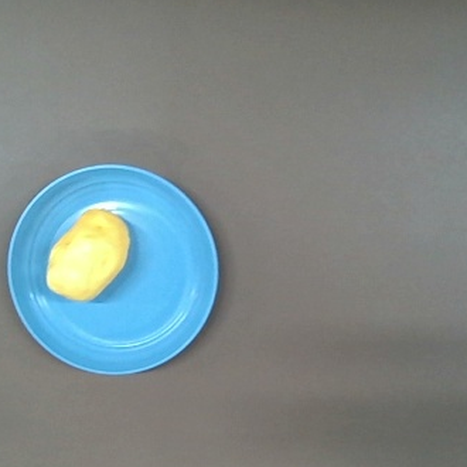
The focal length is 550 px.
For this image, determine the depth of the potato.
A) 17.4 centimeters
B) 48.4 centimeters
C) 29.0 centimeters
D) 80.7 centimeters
B)

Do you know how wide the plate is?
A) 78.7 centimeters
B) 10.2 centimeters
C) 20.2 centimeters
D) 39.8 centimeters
C)

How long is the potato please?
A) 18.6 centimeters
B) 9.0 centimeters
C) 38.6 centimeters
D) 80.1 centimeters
B)

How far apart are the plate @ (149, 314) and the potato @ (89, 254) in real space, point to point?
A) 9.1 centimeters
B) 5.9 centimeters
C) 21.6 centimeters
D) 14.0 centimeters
A)

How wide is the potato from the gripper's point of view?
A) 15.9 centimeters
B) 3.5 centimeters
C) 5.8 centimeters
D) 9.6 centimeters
C)

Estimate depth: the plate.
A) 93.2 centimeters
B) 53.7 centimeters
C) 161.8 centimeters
B)

